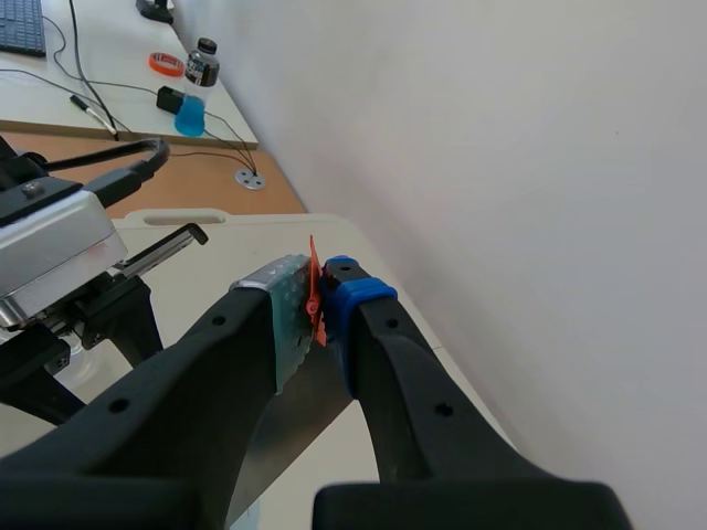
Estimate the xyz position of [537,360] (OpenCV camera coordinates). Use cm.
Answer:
(26.4, 14.6, 64.1)

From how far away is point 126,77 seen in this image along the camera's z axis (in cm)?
107.6

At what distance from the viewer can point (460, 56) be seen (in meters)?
0.681

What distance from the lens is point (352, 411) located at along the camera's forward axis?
45.8 cm

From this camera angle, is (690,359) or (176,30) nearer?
(690,359)

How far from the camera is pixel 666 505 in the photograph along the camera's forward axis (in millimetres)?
527

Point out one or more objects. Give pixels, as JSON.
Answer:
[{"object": "plate", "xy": [291, 434]}]

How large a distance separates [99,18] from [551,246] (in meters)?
1.361

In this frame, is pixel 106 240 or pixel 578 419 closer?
pixel 106 240

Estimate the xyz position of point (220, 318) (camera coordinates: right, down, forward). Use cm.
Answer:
(-2.9, 1.2, 9.1)

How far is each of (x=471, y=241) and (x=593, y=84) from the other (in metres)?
0.278

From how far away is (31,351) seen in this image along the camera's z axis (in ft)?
0.579

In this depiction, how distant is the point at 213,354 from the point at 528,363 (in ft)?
2.146

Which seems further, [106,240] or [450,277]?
[450,277]

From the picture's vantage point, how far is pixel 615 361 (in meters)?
0.557

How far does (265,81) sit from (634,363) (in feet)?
3.360

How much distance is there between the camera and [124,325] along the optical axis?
20.0 cm

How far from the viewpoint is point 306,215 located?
657mm
